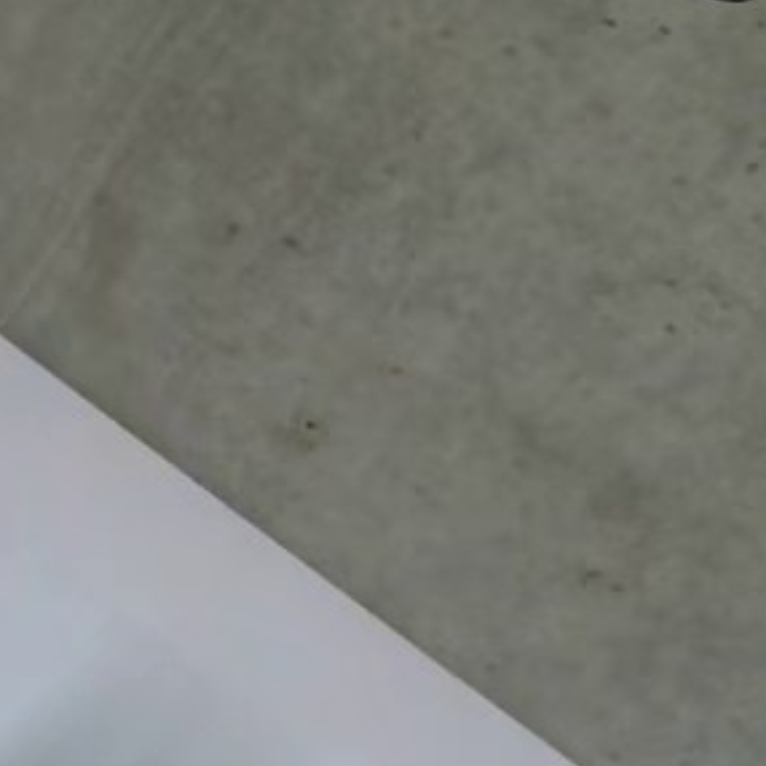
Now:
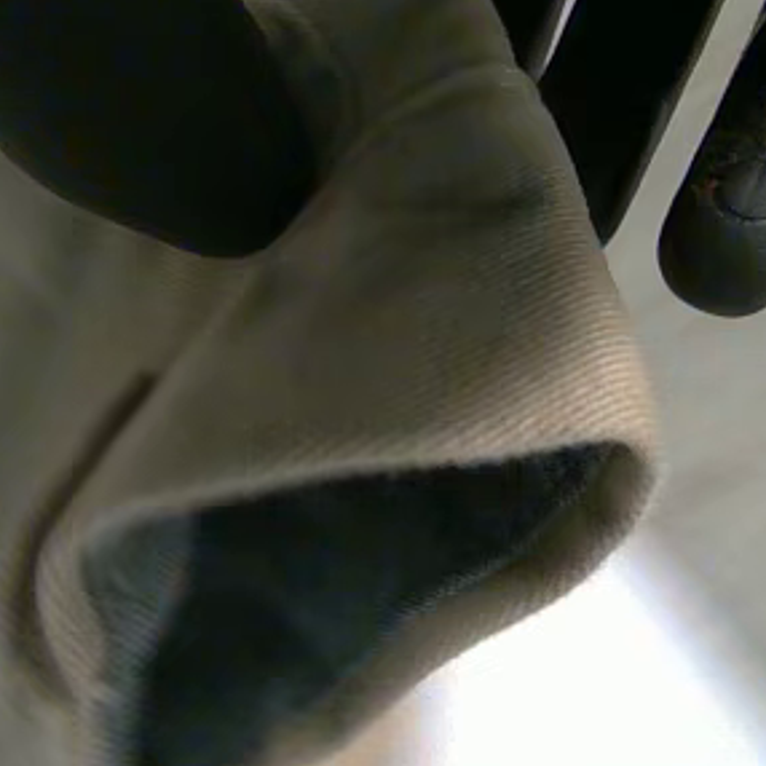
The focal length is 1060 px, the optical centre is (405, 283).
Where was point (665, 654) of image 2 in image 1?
[275, 635]
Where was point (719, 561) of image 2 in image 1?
[322, 520]
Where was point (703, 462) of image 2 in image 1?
[280, 423]
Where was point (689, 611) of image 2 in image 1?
[302, 582]
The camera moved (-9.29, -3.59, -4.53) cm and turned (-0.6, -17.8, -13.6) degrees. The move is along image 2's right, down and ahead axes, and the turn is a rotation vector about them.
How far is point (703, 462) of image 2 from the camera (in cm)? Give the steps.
In image 1: (280, 423)
Lens distortion: small
Without the rotation = (280, 423) rotated by (0.6, 17.8, 13.6) degrees = (581, 419)
Disparity in x = 581 - 703 = -122 px
Pixels from centre = 581 - 405 = 176 px
Depth = (focal length * move right - pixels from centre * move ahead) / disparity = (1060 * (-9.29) - 176 * (-4.53)) / (-122) = (-9847.4 - (-797.28)) / (-122) = -9050.12 / (-122) = 74.2 cm
